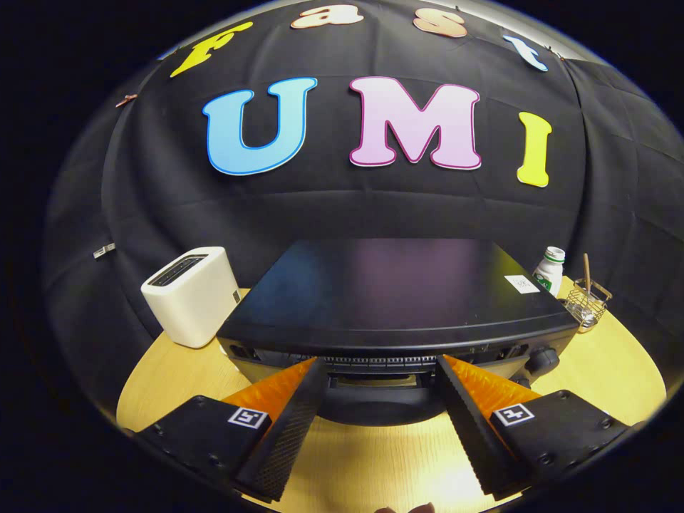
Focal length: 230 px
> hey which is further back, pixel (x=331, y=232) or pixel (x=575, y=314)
pixel (x=331, y=232)
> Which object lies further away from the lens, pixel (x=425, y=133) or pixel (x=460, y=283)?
pixel (x=425, y=133)
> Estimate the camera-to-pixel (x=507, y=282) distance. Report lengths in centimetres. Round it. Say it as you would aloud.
nineteen centimetres
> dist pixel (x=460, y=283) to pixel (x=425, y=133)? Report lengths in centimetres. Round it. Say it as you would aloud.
fifty centimetres
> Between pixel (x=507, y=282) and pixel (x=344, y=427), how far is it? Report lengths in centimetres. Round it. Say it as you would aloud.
twenty-nine centimetres
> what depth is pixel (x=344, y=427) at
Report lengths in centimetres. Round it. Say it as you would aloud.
twenty-two centimetres
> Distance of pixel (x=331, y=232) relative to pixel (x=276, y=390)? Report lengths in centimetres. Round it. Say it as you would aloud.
fifty-three centimetres
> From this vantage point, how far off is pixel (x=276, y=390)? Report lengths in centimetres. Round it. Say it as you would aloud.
ten centimetres
